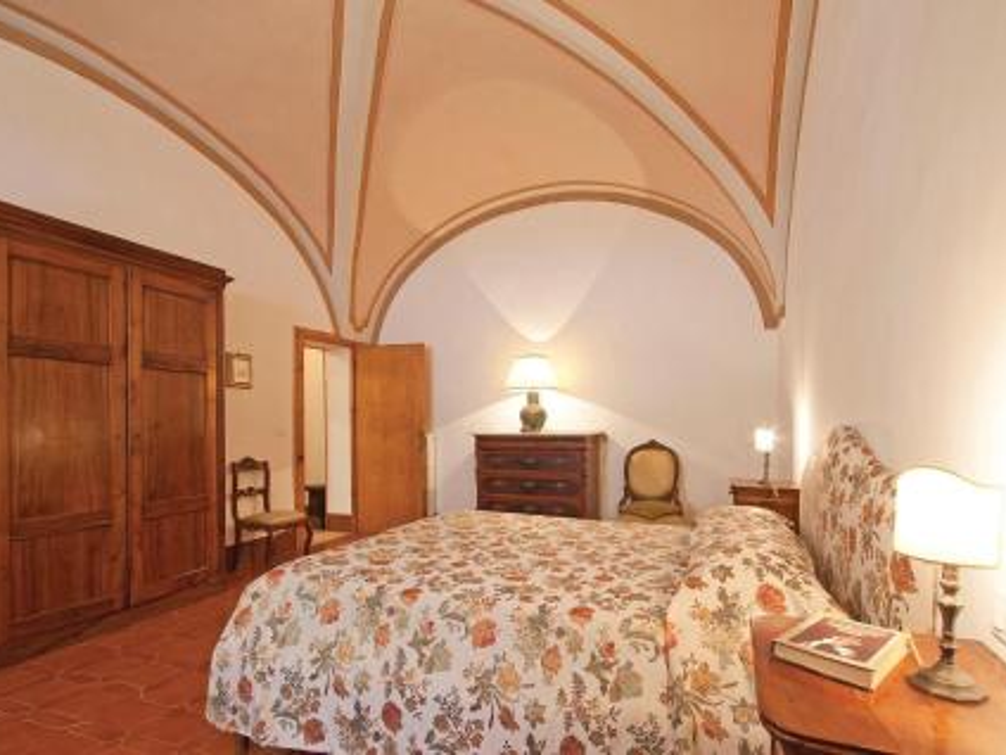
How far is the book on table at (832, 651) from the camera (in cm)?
114.6
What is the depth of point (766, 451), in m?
4.00
